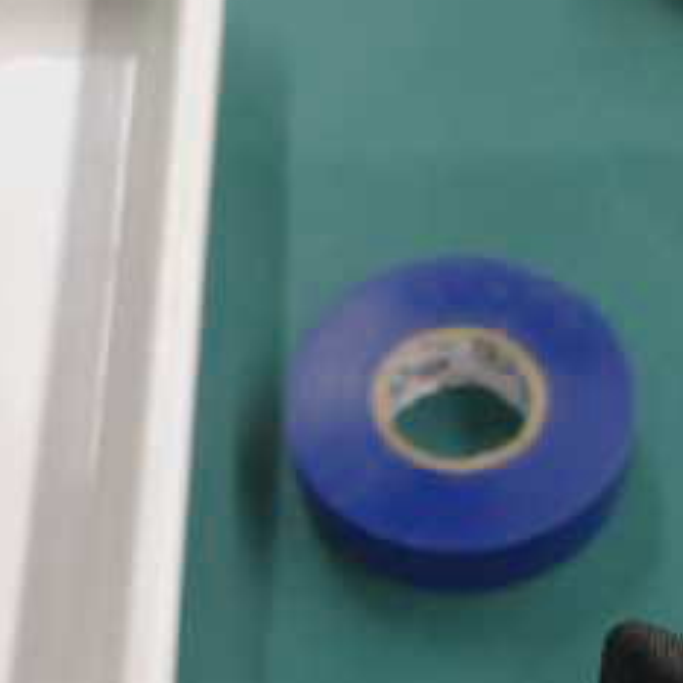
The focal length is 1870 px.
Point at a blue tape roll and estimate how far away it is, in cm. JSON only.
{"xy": [444, 523], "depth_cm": 38.7}
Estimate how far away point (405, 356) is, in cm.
41.0
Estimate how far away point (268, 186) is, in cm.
45.6
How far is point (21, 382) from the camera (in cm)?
43.5
